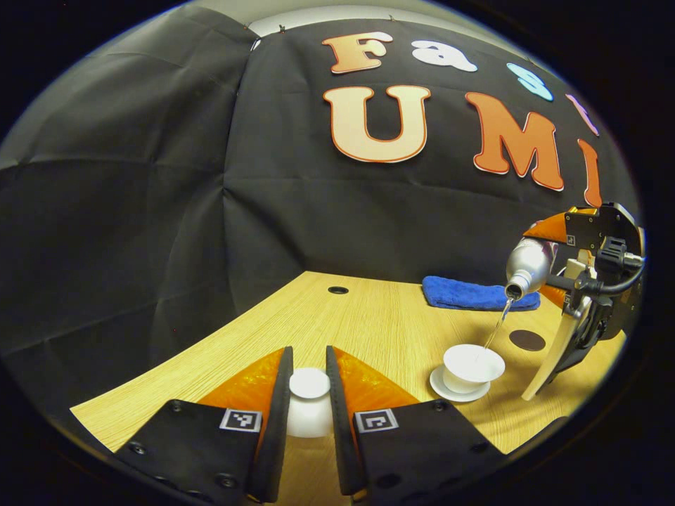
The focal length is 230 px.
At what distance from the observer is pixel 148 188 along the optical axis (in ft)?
1.126

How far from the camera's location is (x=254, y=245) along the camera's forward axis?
0.675m

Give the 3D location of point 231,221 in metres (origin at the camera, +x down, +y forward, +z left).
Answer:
(-0.117, 0.644, 0.329)

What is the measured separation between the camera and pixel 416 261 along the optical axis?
65.9 centimetres

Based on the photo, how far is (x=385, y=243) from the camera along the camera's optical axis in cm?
66.2

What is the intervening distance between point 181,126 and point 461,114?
78.1 cm

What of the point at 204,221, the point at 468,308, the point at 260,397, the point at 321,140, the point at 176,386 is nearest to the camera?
the point at 260,397

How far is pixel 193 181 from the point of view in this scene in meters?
0.481

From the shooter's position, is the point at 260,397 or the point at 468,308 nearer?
the point at 260,397

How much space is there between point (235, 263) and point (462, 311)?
69.0 centimetres

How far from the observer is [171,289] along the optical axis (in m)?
0.440

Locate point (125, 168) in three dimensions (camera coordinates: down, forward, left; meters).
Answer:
(-0.203, 0.267, 0.414)

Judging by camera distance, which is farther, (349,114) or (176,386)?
(349,114)

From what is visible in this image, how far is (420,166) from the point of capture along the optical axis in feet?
1.880

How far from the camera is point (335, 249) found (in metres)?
0.692

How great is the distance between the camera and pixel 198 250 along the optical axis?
53.4cm

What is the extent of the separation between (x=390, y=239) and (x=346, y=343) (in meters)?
0.400

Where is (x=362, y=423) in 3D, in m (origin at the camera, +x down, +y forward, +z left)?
(0.070, 0.059, -0.012)

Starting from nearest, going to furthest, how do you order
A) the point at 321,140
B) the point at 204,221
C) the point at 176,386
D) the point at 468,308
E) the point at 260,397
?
the point at 260,397 → the point at 176,386 → the point at 468,308 → the point at 204,221 → the point at 321,140

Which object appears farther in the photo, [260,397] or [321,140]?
[321,140]

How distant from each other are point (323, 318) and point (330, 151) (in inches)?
20.73

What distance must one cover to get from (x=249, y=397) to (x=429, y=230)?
64.5cm

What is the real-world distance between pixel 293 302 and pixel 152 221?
1.306 ft
